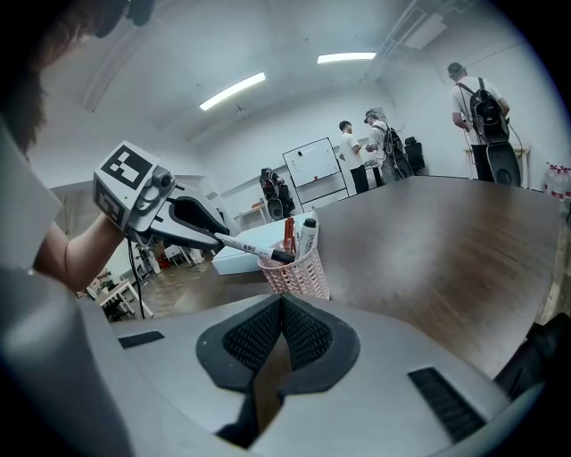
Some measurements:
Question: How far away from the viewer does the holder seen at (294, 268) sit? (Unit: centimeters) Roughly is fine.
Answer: 15 cm.

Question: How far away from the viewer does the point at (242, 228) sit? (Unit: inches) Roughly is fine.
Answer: 157 in.

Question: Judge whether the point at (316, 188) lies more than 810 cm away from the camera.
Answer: Nope.

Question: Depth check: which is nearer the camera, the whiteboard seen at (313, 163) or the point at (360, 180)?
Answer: The point at (360, 180).

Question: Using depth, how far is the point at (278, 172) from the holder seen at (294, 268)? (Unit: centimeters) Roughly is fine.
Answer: 354 cm.

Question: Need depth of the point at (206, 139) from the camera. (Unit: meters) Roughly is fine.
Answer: 3.26 m.

